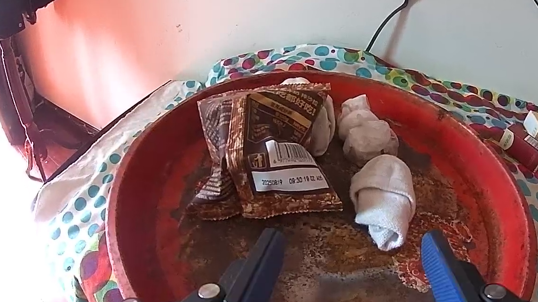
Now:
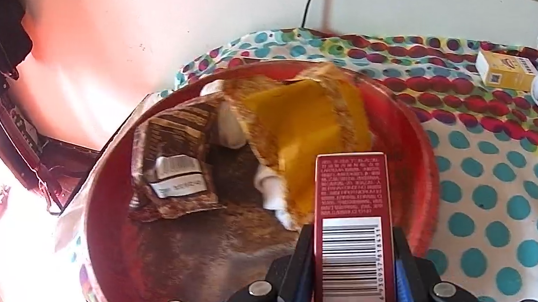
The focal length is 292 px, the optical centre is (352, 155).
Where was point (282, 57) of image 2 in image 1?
[350, 74]
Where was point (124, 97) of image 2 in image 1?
[142, 78]
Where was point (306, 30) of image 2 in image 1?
[371, 55]
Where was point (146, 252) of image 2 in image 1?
[194, 256]
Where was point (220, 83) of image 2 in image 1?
[305, 82]
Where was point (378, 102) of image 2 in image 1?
[461, 140]
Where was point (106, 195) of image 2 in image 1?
[143, 173]
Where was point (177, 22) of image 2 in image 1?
[228, 12]
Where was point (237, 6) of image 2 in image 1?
[301, 13]
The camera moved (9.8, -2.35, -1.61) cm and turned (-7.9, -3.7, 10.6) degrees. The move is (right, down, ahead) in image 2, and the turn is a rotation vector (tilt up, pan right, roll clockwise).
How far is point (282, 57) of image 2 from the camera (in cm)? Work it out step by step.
Match in image 1: (350, 74)
Lens distortion: too large to triangulate
Depth ≈ 41.3 cm
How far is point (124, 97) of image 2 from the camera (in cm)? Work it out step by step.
Match in image 1: (142, 78)
Lens distortion: too large to triangulate
Depth ≈ 68.4 cm
